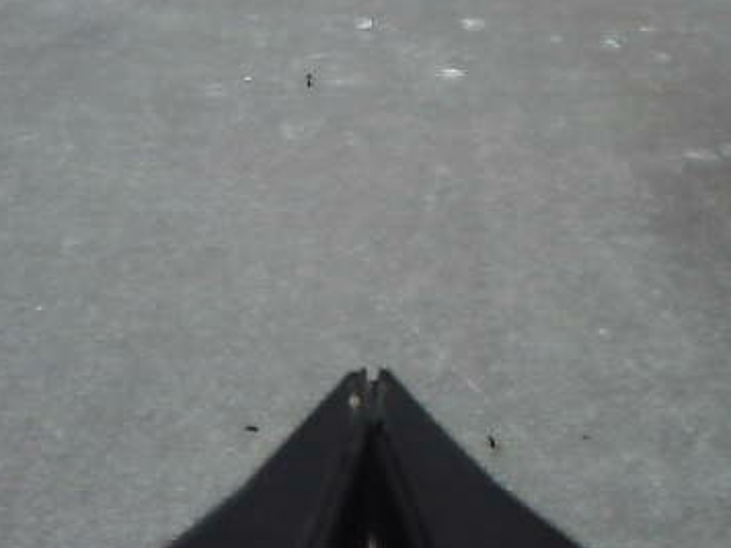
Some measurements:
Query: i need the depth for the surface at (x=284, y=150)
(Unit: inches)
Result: 16.3 inches
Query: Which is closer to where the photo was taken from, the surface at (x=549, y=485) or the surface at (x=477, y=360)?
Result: the surface at (x=549, y=485)
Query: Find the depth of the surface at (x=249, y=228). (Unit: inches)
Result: 14.4 inches
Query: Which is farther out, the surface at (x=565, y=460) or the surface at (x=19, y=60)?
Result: the surface at (x=19, y=60)
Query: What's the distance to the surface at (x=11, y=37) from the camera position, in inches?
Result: 20.2 inches
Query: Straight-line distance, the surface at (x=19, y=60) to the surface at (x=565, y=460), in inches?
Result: 14.3 inches
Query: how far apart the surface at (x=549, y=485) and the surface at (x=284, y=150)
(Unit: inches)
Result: 8.2 inches
